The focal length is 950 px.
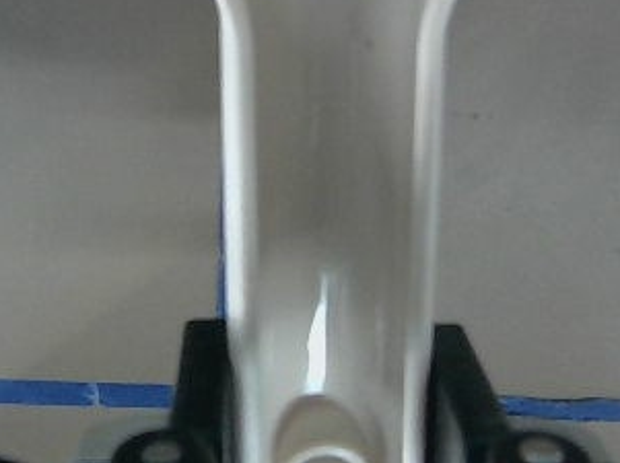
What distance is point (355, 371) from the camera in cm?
15.4

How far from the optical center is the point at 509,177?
0.225 m

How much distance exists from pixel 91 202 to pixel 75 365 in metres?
0.049

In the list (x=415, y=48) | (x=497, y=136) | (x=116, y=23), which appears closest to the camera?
(x=415, y=48)

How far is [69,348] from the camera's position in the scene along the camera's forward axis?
24.4 centimetres

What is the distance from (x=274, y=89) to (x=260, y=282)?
0.031 m

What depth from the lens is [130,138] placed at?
8.41 inches

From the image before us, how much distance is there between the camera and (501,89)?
0.699 ft

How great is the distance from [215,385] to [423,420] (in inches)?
1.34

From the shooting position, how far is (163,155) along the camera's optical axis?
8.51 inches

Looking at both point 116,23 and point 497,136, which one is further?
point 497,136

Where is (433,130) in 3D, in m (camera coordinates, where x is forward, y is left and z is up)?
(0.144, -0.019, 0.015)

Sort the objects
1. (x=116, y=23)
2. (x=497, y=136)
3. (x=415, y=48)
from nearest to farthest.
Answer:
(x=415, y=48) < (x=116, y=23) < (x=497, y=136)

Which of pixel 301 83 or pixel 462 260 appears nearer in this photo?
pixel 301 83

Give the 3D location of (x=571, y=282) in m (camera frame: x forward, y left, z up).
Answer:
(0.242, -0.065, -0.013)

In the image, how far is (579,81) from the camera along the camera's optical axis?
8.41 inches

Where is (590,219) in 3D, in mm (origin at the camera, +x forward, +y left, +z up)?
(233, -67, 3)

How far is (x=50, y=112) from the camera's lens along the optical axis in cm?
20.9

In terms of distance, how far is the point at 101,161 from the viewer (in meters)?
0.216

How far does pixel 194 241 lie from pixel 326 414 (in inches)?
3.33

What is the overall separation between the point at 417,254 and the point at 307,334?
2.3 centimetres

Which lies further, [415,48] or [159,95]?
[159,95]

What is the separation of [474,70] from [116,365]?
11.7 cm
